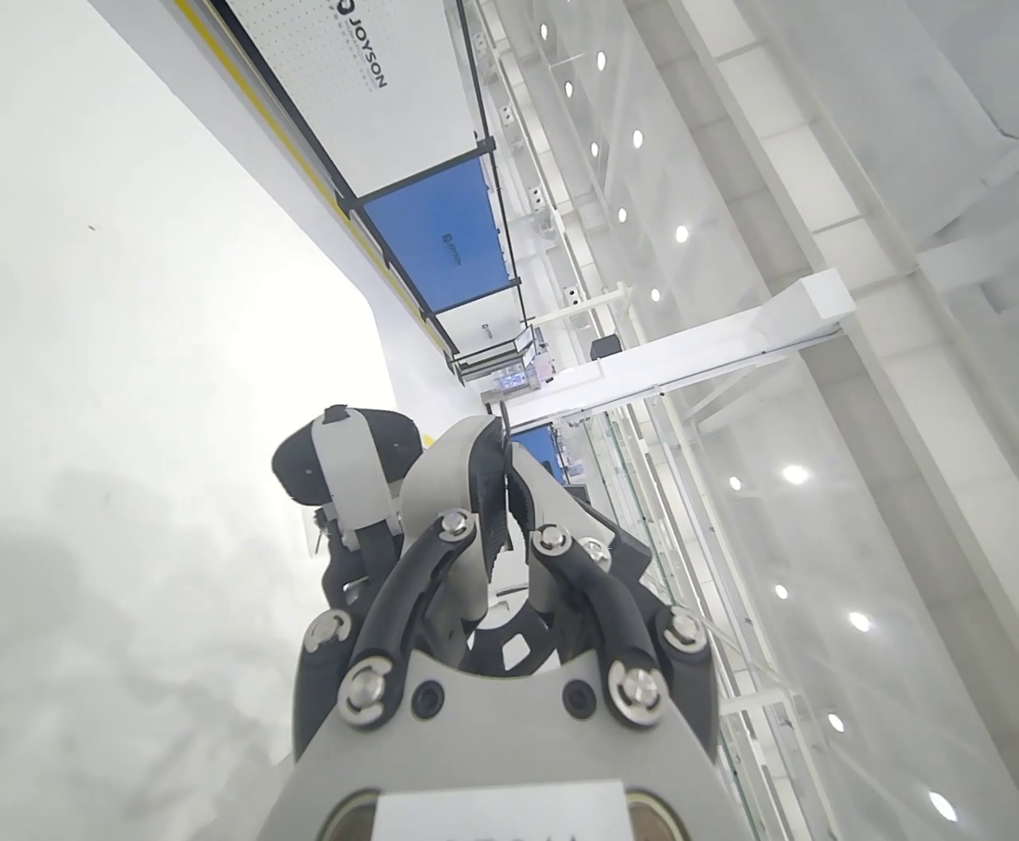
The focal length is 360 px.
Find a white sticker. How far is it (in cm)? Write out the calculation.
Position in the image: (571, 810)
Edge pixels: (376, 810), (626, 810)
Size in the image = 626 - 376 = 250 px
Actual size ~ 3.3 cm
Distance = focal length * actual size / size in the image = 360 * 3.3 / 250 = 4.8 cm
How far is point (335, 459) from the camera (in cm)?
14.7
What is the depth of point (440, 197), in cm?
246.5
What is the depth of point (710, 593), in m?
4.74
